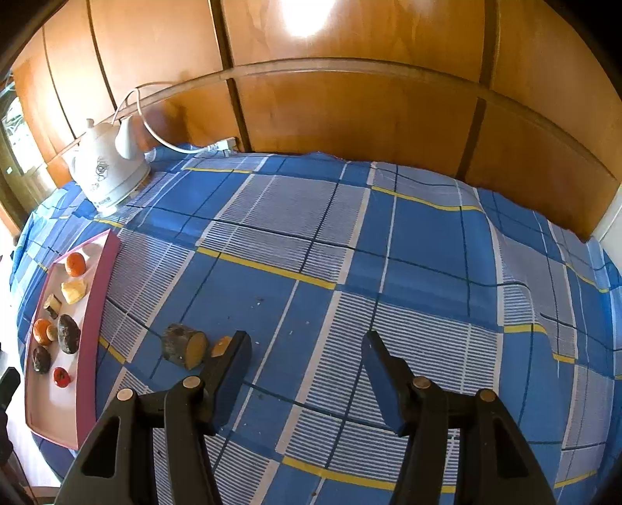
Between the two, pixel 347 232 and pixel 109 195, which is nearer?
pixel 347 232

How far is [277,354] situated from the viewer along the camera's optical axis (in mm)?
189

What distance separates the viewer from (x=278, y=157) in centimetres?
35.3

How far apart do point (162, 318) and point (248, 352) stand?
16.4 cm

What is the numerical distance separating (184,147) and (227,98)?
17.3 centimetres

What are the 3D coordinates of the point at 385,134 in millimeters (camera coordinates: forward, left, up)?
(306, -120, 209)

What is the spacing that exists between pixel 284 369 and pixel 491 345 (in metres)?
0.193

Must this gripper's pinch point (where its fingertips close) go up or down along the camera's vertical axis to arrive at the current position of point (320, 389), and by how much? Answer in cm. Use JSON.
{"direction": "down", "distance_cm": 5.4}

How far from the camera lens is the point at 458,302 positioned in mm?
195

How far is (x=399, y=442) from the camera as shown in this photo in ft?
0.446

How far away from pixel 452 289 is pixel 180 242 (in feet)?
1.021

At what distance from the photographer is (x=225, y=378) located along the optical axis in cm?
7.8

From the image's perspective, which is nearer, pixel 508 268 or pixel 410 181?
pixel 508 268

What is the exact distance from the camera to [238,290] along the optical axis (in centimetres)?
22.6

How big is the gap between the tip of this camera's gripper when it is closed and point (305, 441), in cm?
9.1

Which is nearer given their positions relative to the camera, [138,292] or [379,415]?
[379,415]

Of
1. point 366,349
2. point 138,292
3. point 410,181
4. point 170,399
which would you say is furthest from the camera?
point 410,181

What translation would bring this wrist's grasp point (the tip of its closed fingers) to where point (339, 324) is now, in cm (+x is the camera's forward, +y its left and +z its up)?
(6.9, -2.7, -0.9)

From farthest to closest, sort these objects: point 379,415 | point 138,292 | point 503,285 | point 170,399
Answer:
point 138,292, point 503,285, point 379,415, point 170,399

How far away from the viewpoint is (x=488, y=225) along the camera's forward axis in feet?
0.737

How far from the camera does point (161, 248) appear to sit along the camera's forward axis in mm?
265

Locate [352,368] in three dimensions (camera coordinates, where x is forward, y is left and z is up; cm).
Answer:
(17.7, -3.7, -7.7)

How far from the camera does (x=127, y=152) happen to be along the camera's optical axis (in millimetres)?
297

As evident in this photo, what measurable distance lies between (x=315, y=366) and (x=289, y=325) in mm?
43

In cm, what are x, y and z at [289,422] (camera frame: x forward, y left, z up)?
(15.5, 1.3, -11.4)

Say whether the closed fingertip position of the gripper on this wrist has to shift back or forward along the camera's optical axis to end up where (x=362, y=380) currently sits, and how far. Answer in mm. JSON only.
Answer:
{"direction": "forward", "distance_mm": 40}

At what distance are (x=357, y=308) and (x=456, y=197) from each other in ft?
0.715
